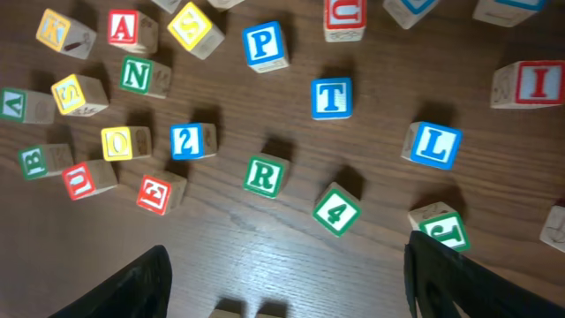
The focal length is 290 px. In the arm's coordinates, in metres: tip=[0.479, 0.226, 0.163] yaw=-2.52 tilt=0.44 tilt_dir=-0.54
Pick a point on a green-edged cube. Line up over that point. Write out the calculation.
Green-edged cube: pixel (338, 206)
Where the gripper would land: (314, 191)
Error right in the picture ≈ 0.021 m
Error up in the picture ≈ -0.007 m
Picture right, in the arm's axes = (cos(yaw), sin(yaw)) = (cos(-2.52), sin(-2.52)) = (-0.813, -0.582)
Picture up, in the arm's axes = (-sin(yaw), cos(yaw)) = (0.582, -0.813)
Move = error right * picture right + error up * picture up = 0.021 * (-0.813, -0.582) + (-0.007) * (0.582, -0.813) = (-0.021, -0.007) m
Goal = tip + move = (0.479, 0.226) + (-0.021, -0.007) = (0.458, 0.219) m
Length of the move = sqrt((-0.021)^2 + (-0.007)^2) = 0.022 m
Lined up before the move (within 0.02 m)? 0.022 >= 0.02, so no
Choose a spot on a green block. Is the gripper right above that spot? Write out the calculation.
Green block: pixel (136, 66)
Where the gripper would land: (314, 191)
Error right in the picture ≈ -0.154 m
Error up in the picture ≈ 0.109 m
Picture right, in the arm's axes = (cos(yaw), sin(yaw)) = (cos(-2.52), sin(-2.52)) = (-0.813, -0.582)
Picture up, in the arm's axes = (-sin(yaw), cos(yaw)) = (0.582, -0.813)
Move = error right * picture right + error up * picture up = -0.154 * (-0.813, -0.582) + 0.109 * (0.582, -0.813) = (0.189, 0.001) m
Goal = tip + move = (0.479, 0.226) + (0.189, 0.001) = (0.668, 0.227) m
Length of the move = sqrt(0.189^2 + 0.001^2) = 0.189 m
Lined up (within 0.02 m)? 0.189 >= 0.02, so no
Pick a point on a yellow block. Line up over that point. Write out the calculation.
Yellow block: pixel (189, 26)
Where the gripper would land: (314, 191)
Error right in the picture ≈ -0.102 m
Error up in the picture ≈ 0.139 m
Picture right, in the arm's axes = (cos(yaw), sin(yaw)) = (cos(-2.52), sin(-2.52)) = (-0.813, -0.582)
Picture up, in the arm's axes = (-sin(yaw), cos(yaw)) = (0.582, -0.813)
Move = error right * picture right + error up * picture up = -0.102 * (-0.813, -0.582) + 0.139 * (0.582, -0.813) = (0.164, -0.054) m
Goal = tip + move = (0.479, 0.226) + (0.164, -0.054) = (0.643, 0.172) m
Length of the move = sqrt(0.164^2 + (-0.054)^2) = 0.173 m
Lined up before the move (within 0.02 m)? 0.173 >= 0.02, so no
